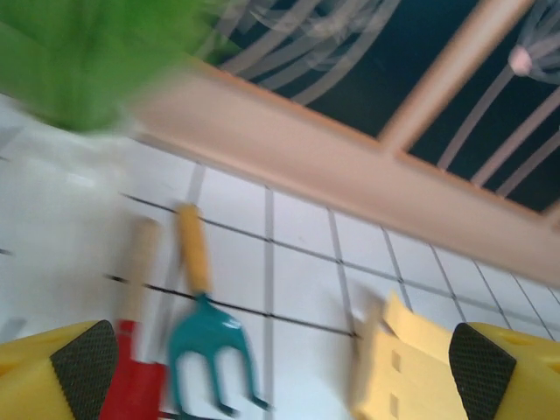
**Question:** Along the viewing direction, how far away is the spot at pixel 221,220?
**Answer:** 40.6 centimeters

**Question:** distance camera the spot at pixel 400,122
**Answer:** 46.8 centimeters

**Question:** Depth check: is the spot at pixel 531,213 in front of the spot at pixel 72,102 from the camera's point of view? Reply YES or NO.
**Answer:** NO

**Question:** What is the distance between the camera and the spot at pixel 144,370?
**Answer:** 25.6 centimeters

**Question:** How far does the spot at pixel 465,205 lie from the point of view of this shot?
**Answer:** 57.0 centimeters

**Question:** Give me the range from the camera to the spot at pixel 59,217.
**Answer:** 31.7 centimeters

